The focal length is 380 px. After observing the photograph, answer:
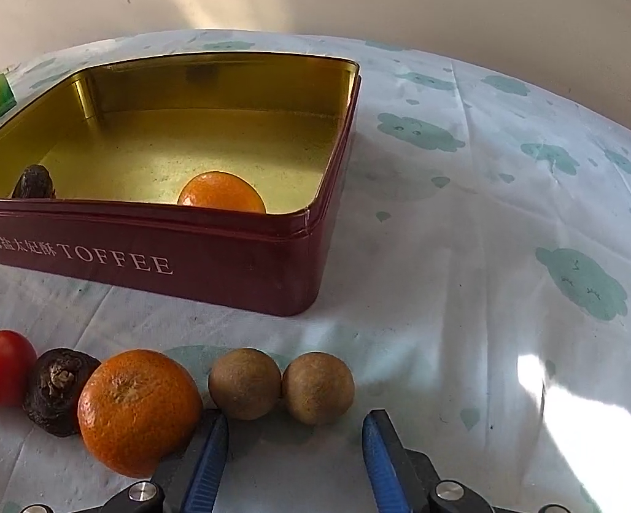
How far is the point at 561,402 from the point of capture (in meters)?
0.127

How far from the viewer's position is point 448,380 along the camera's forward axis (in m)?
0.132

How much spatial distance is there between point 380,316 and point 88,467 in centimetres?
12.9

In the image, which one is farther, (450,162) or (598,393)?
(450,162)

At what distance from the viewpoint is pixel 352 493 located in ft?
0.338

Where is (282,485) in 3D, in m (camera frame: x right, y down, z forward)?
(-0.010, 0.073, 0.104)

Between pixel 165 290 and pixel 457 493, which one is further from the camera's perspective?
pixel 165 290

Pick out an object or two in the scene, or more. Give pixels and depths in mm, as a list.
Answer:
- bigger orange (140, 411): 91 mm

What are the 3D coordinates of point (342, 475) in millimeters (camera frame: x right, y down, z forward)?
(10, 70, 107)

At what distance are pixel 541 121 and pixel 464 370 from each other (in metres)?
0.320

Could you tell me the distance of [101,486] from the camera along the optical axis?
0.097 metres

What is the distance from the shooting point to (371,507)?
10.0 centimetres

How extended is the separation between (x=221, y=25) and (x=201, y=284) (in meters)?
0.629

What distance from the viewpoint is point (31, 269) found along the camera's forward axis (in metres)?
0.162

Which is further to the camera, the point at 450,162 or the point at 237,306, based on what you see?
the point at 450,162

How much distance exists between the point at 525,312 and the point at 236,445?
13.9 cm

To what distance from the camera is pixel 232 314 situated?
5.91 inches

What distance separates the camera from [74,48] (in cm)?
52.2
